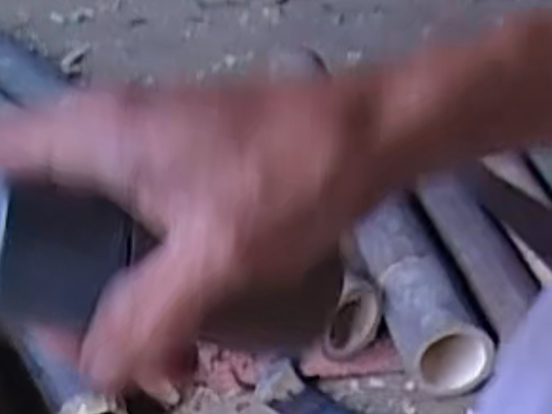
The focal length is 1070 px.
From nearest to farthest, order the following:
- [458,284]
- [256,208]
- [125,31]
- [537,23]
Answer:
[256,208] < [537,23] < [458,284] < [125,31]

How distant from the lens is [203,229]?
261mm

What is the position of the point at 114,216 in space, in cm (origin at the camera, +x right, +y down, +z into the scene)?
(-4.2, 0.2, 27.7)

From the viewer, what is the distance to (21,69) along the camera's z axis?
140.2cm

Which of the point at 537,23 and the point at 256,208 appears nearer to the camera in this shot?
the point at 256,208

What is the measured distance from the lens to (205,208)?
0.26m

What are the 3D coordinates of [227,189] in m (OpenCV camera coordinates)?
(-0.012, -0.004, 0.261)

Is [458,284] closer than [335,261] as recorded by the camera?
No

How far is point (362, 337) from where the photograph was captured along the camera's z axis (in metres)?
0.94

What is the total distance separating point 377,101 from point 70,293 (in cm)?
9.4

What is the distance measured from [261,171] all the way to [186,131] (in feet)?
0.08

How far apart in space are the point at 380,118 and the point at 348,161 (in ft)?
0.05

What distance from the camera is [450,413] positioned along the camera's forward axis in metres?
0.89

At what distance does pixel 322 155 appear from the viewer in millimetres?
265

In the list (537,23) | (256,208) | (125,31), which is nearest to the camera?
(256,208)

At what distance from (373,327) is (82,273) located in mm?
677

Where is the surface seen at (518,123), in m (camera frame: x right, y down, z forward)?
(0.064, -0.022, 0.292)

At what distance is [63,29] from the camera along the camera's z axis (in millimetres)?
1780

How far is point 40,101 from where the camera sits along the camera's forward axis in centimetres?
134.0

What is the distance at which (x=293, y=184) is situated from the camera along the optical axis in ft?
0.86

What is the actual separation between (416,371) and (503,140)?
60.7cm

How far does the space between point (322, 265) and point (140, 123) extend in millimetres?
63

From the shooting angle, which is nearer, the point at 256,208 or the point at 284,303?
the point at 256,208
